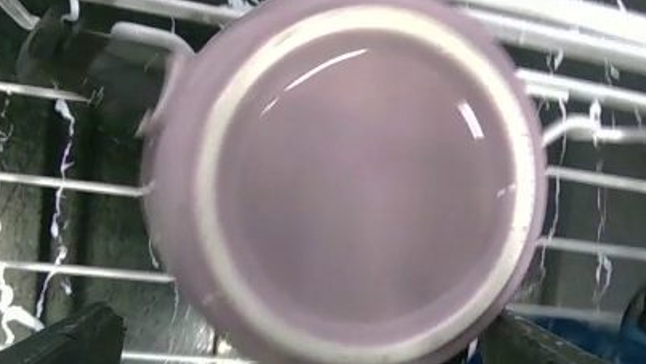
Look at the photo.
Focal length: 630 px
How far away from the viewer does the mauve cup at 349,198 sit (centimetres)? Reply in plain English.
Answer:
The camera is separated from the mauve cup at 349,198 by 12.1 centimetres.
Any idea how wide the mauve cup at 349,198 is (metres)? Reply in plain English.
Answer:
To grasp the mauve cup at 349,198, the gripper must open about 0.079 metres.
